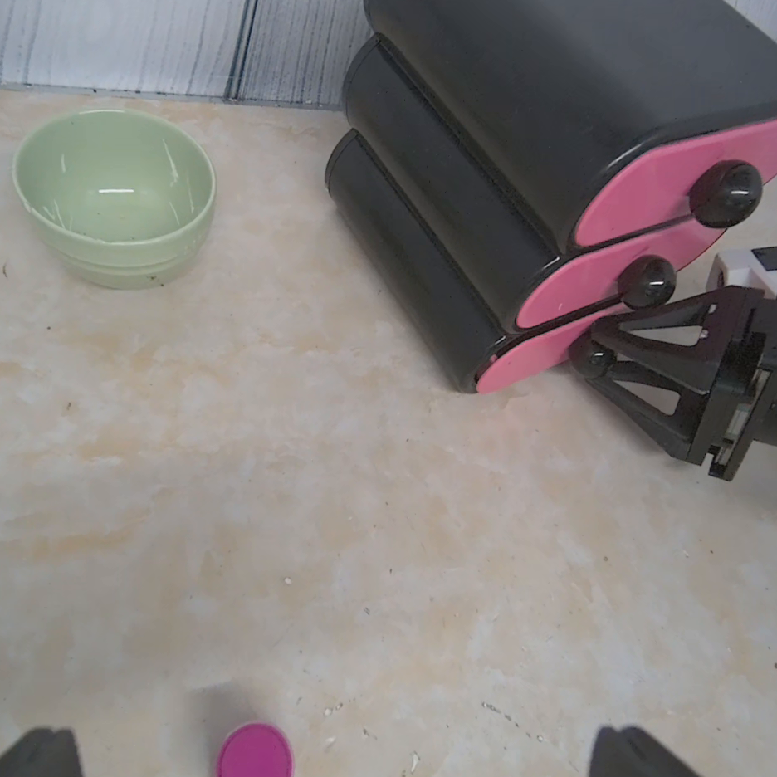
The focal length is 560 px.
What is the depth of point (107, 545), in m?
0.284
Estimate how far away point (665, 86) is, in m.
0.250
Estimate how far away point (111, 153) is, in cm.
35.3
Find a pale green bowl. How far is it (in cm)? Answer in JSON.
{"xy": [114, 181], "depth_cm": 36.0}
